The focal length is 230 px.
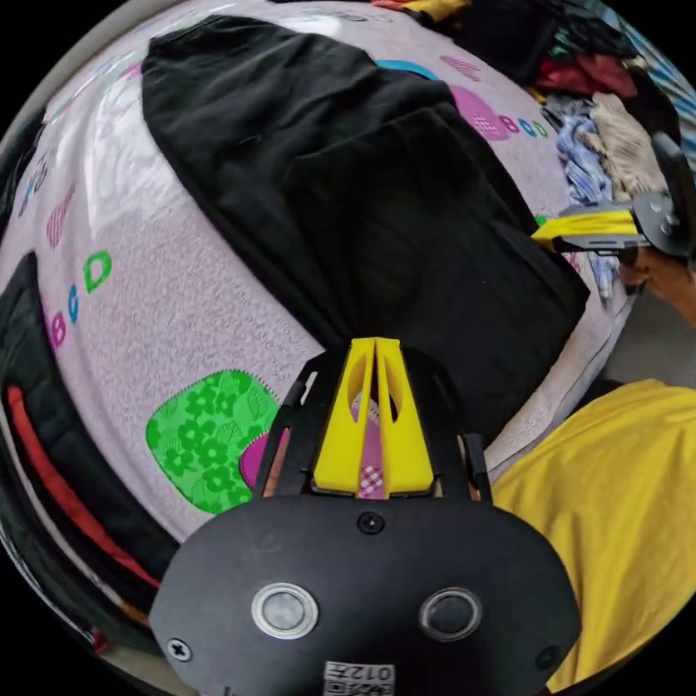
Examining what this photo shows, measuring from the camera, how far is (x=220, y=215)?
17.3cm

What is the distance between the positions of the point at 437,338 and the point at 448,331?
1.3 centimetres

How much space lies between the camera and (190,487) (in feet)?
0.587

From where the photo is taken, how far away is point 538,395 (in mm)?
234

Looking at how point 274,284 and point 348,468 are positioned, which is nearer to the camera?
point 348,468

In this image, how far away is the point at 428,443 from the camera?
0.070 metres

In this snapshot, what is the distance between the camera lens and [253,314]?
0.631ft

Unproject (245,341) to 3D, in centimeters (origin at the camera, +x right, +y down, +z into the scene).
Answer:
(-8.9, -0.6, 19.2)

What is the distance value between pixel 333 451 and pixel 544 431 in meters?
0.325

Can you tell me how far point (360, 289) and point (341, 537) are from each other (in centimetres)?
18.0

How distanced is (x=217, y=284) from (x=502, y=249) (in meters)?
0.285

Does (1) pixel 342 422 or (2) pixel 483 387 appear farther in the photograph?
(2) pixel 483 387

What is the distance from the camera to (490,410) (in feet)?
0.661

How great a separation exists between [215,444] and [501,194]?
1.301 feet

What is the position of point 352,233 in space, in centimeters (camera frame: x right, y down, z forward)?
(0.3, -10.0, 18.9)

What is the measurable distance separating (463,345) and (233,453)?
24.1 centimetres

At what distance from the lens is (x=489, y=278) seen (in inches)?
8.01

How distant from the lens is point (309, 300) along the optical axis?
18.9cm

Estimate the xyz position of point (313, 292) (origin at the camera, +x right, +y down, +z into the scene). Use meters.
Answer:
(-0.028, -0.046, 0.187)

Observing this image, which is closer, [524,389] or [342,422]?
[342,422]

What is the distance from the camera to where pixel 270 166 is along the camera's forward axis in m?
0.174
